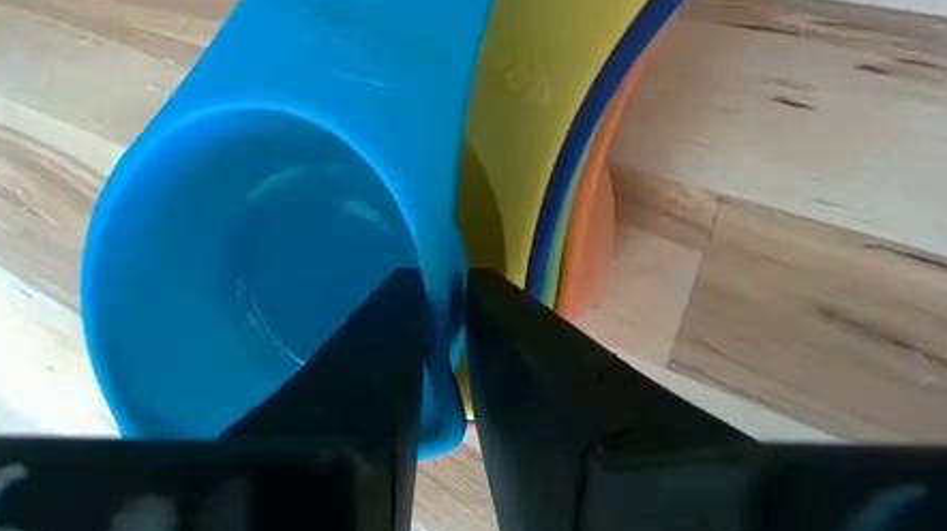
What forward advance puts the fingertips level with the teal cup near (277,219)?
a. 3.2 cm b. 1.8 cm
b. 1.8 cm
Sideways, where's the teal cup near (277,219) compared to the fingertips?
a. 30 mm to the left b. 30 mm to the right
a. 30 mm to the left
